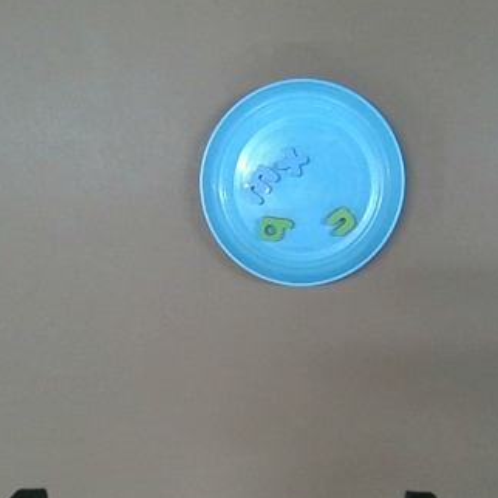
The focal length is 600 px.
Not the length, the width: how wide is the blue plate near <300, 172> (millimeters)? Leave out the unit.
199
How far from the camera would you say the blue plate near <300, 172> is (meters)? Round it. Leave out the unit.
0.60
